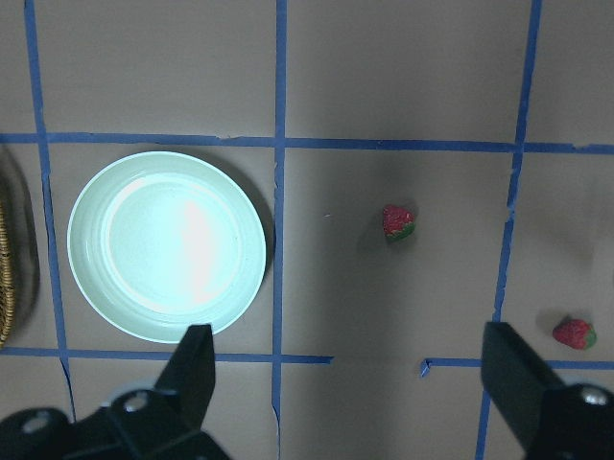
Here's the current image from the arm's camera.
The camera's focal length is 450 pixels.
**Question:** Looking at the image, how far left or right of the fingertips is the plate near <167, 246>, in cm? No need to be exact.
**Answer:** 17 cm left.

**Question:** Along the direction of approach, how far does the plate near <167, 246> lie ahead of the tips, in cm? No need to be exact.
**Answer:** 30 cm.

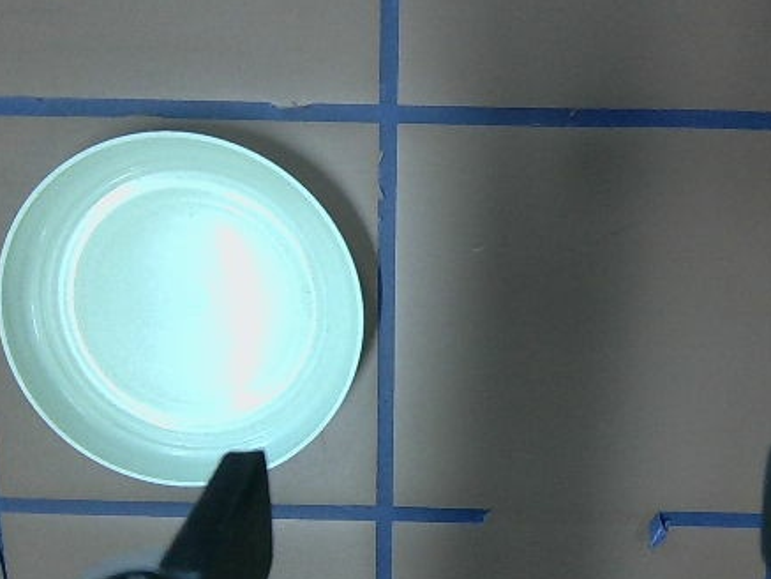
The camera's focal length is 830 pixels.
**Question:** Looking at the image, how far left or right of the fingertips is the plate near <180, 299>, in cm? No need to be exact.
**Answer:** 17 cm left.

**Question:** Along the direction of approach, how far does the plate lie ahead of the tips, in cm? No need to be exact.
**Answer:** 30 cm.

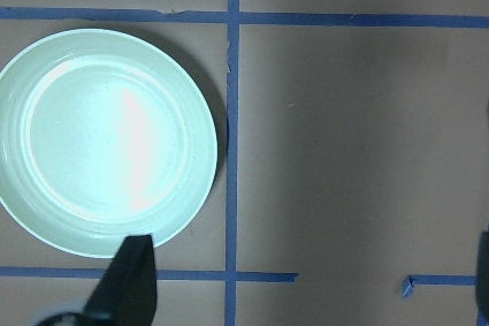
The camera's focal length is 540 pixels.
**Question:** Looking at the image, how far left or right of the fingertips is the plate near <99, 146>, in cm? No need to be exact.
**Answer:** 17 cm left.

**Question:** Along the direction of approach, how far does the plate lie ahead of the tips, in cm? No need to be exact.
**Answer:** 30 cm.

